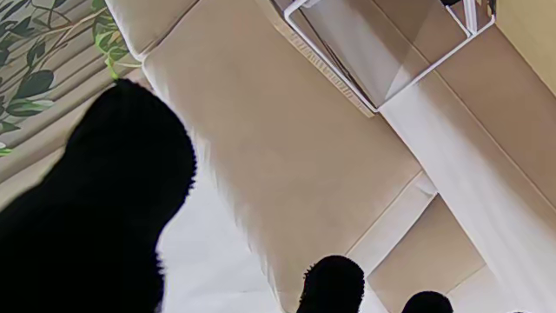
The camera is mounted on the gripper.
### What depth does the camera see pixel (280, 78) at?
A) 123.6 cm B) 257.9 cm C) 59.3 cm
C) 59.3 cm

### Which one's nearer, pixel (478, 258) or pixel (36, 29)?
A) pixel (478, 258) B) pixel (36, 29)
A) pixel (478, 258)

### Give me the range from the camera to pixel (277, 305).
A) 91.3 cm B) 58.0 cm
B) 58.0 cm

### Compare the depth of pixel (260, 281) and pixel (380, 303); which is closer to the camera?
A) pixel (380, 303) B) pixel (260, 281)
A) pixel (380, 303)

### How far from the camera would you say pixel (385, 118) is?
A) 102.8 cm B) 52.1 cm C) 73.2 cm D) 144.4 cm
B) 52.1 cm

